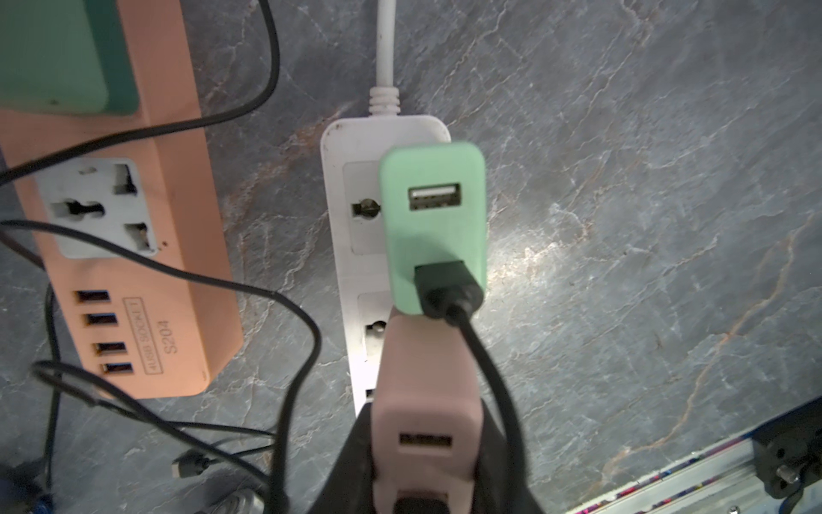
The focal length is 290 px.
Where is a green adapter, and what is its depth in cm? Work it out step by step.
Location: (432, 177)
Edges: (385, 231), (485, 225)
Size in pixels = sqrt((485 - 385)**2 + (231 - 225)**2) = 100 px
Physical size ~ 2.4 cm
Depth = focal length * physical size / size in pixels = 290 * 2.4 / 100 = 7.0 cm
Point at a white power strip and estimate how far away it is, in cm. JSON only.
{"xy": [358, 140], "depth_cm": 10.4}
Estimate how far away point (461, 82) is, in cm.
13.0
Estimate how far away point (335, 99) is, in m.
0.127
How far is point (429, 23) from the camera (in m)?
0.123
